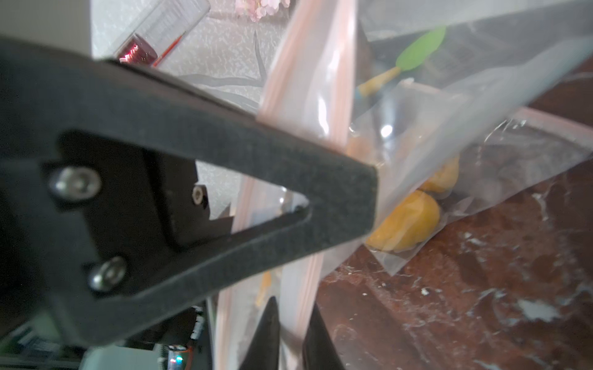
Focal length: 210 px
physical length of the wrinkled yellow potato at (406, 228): 7.4 cm
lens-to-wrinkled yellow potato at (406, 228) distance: 21.9 cm
